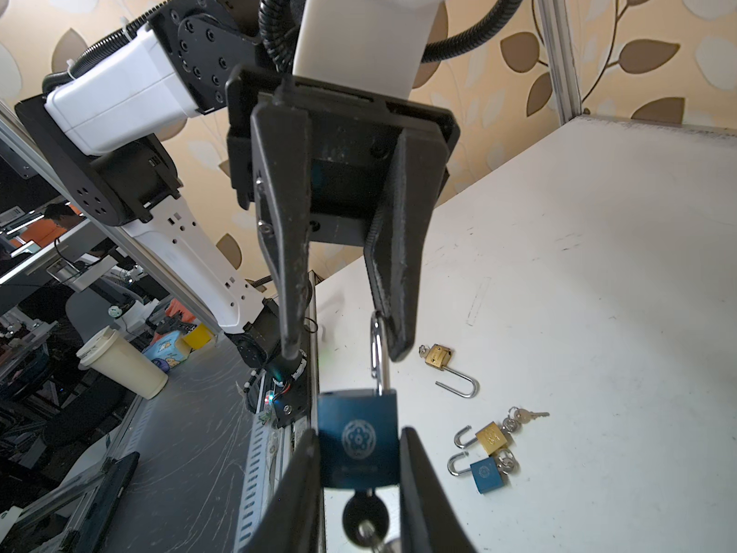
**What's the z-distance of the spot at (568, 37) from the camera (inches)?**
around 25.5 in

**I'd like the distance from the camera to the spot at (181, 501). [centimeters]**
around 49.1 cm

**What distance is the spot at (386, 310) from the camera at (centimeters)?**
around 12.1 cm

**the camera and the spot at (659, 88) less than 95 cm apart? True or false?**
true

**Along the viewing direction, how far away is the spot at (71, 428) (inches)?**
around 50.5 in

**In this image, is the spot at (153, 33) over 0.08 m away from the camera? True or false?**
true

